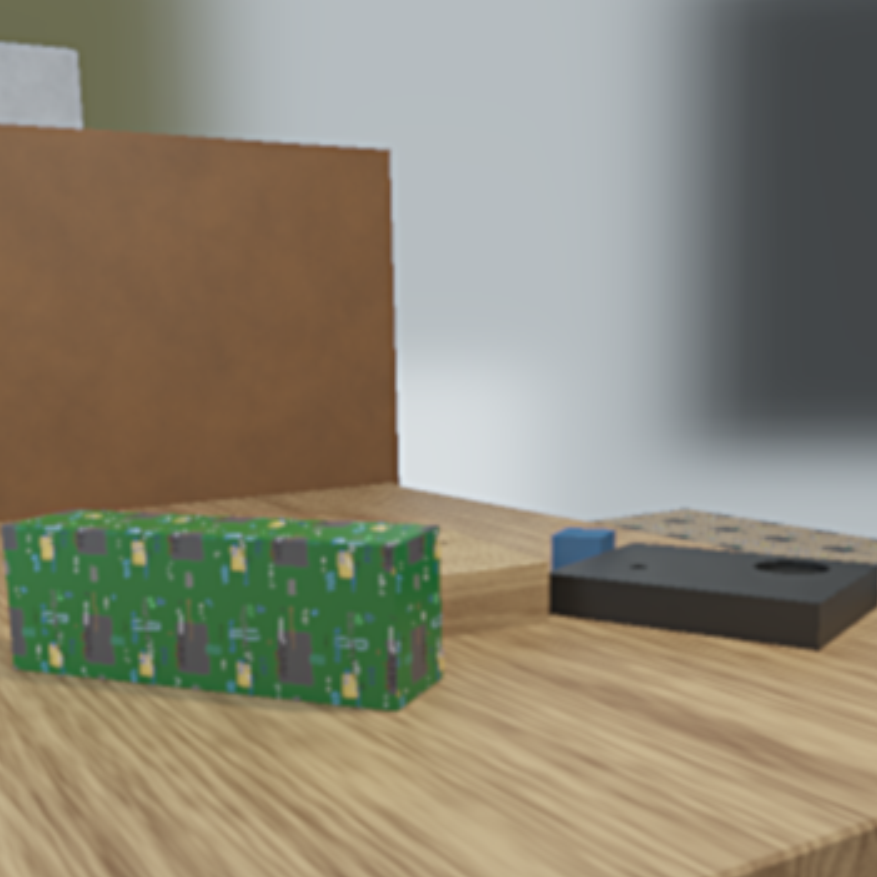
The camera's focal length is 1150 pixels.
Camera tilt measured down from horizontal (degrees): 5
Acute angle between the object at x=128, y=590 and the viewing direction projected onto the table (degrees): 68
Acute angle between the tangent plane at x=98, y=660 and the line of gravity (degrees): 0
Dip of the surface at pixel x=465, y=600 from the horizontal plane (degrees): 90
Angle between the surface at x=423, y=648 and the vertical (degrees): 0
